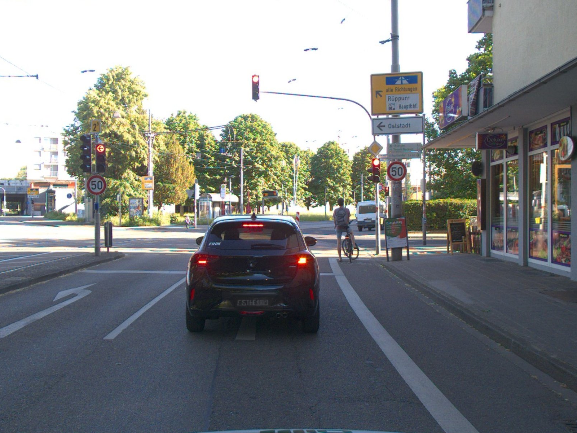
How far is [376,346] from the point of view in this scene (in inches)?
270

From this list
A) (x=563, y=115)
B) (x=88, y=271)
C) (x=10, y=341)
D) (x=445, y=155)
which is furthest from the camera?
(x=445, y=155)

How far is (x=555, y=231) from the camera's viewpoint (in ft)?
40.7

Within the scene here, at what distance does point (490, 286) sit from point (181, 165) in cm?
5546

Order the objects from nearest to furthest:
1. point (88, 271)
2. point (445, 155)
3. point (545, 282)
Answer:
point (545, 282), point (88, 271), point (445, 155)

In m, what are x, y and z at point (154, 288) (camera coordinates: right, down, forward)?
(-2.66, 1.35, 11.49)

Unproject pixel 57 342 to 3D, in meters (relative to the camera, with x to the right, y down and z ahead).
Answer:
(-2.65, 1.37, 6.62)

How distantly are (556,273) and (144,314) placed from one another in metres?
8.57

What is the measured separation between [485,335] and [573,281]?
14.2ft

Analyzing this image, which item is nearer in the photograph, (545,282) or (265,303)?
(265,303)

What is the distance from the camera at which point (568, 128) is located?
1176 cm

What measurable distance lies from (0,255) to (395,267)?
13031 millimetres

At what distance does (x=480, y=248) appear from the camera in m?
18.5

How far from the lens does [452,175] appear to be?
41423 mm

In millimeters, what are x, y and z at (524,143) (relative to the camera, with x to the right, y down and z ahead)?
(5575, -1653, 13872)

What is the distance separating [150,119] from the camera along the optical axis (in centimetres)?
5526

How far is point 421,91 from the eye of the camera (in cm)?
1747

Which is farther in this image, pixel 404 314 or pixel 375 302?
pixel 375 302

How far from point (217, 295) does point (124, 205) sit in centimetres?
5407

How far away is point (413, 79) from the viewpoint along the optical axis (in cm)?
1750

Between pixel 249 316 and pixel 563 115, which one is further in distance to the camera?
pixel 563 115

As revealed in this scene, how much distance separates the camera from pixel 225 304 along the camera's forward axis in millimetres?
6858

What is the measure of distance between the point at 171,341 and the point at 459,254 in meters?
12.9
